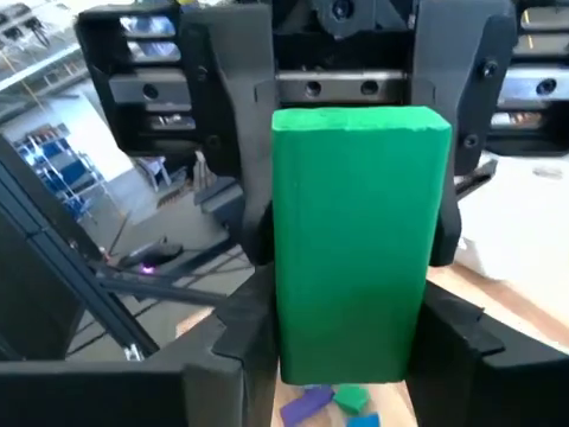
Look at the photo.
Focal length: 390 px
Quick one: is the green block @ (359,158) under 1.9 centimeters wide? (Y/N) N
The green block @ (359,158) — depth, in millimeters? 66 millimeters
